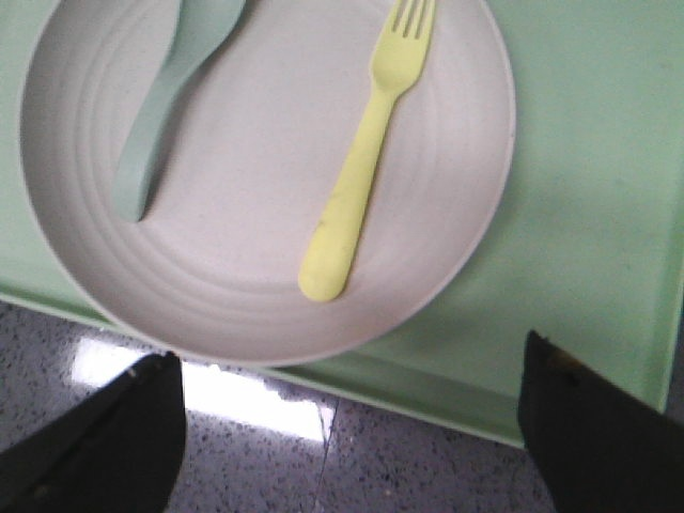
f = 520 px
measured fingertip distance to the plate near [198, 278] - 6.0 inches.
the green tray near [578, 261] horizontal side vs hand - Right.
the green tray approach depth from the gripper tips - 5.4 inches.
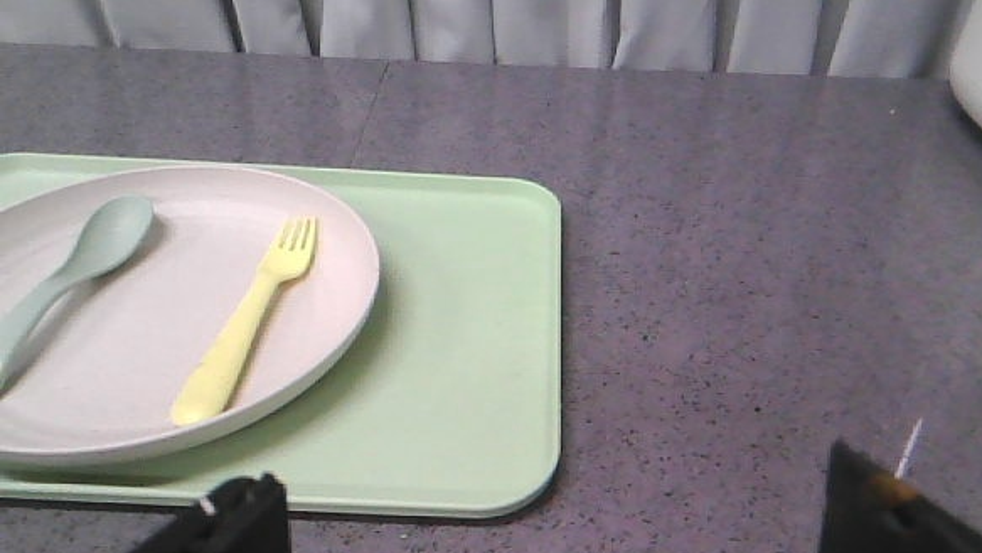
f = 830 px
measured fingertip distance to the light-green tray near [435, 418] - 10.6 inches.
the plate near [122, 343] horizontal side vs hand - Left.
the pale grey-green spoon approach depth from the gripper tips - 13.6 inches.
